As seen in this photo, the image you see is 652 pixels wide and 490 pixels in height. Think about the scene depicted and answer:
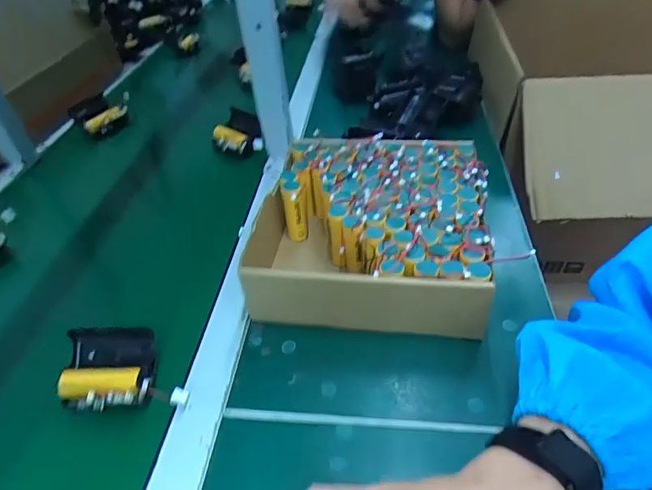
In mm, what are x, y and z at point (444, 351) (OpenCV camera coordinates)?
(110, 99, 422)

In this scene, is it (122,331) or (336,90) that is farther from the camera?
(336,90)

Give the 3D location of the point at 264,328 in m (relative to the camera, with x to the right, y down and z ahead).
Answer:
(-0.061, 0.083, 0.454)

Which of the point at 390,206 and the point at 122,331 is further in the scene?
the point at 390,206

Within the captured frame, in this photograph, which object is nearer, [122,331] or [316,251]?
[122,331]

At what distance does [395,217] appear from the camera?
1.463 feet

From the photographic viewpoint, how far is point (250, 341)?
1.458 feet

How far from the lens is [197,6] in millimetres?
1487

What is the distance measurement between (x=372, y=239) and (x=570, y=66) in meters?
0.44

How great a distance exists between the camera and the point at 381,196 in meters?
0.48

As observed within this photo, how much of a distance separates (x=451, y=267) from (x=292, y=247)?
22.1 cm

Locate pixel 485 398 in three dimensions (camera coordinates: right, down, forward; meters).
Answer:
(0.134, 0.129, 0.381)

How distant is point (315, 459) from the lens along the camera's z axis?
0.36 meters

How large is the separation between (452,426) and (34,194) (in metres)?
0.76

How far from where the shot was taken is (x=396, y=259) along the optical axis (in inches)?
16.08

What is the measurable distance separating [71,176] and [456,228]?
726 millimetres

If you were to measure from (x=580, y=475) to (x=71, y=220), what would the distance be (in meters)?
0.86

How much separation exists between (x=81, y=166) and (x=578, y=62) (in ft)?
2.80

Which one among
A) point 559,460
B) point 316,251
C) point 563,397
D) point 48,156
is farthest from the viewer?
point 48,156

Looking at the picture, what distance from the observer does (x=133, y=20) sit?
121.3 cm

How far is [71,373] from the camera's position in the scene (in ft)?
1.32

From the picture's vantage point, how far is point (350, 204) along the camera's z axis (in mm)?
471

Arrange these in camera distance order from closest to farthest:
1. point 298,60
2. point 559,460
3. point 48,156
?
point 559,460 < point 48,156 < point 298,60
